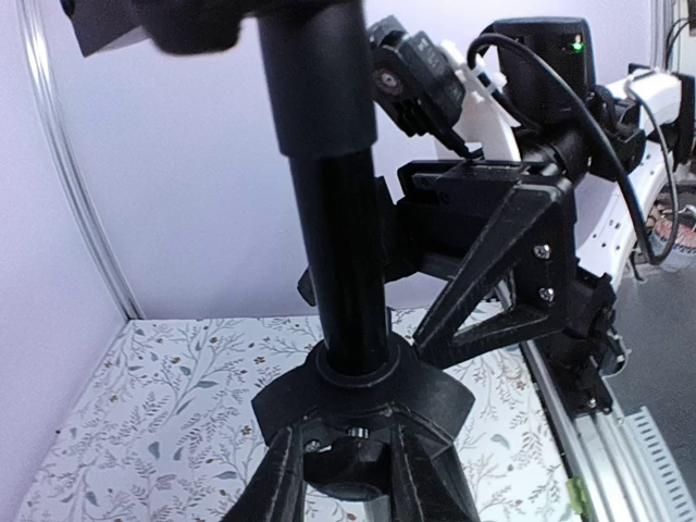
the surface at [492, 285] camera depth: 12.1 cm
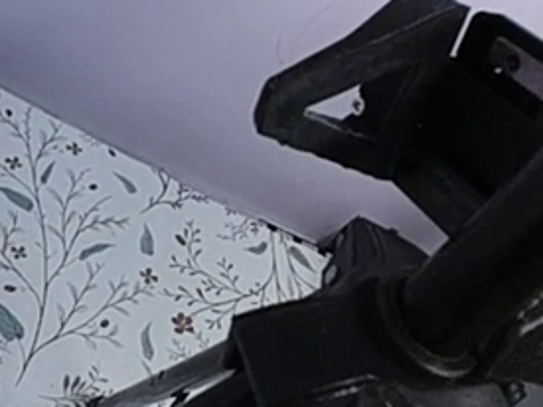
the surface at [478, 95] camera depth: 21.6 cm
